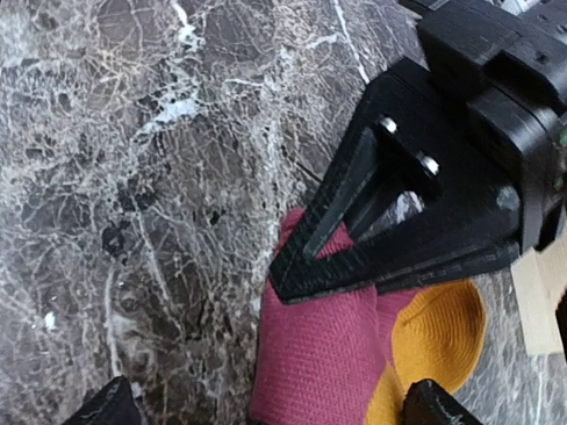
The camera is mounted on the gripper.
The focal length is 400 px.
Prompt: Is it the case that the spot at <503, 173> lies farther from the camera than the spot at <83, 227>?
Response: No

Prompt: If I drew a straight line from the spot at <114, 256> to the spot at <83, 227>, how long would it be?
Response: About 0.014 meters

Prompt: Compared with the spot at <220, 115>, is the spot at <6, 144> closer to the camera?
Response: Yes

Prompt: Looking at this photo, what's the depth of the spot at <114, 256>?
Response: About 0.118 meters

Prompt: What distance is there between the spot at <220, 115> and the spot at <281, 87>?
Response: About 0.041 meters

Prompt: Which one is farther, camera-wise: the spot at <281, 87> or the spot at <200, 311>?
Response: The spot at <281, 87>

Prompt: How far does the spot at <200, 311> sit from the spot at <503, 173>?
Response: About 0.101 meters

